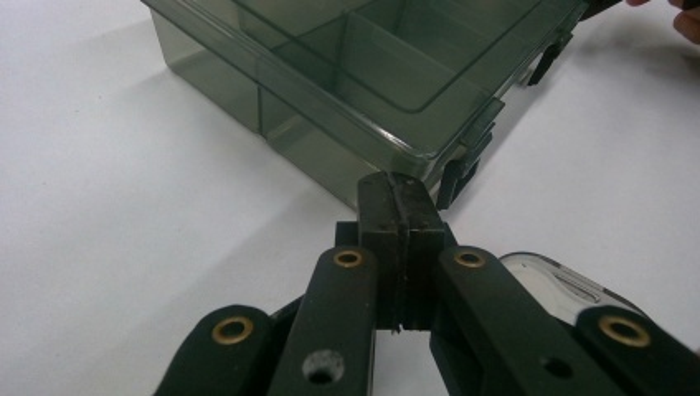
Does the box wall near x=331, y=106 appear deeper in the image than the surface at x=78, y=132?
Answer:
no
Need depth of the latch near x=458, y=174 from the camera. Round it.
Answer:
approx. 0.12 m
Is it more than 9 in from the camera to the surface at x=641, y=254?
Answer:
no
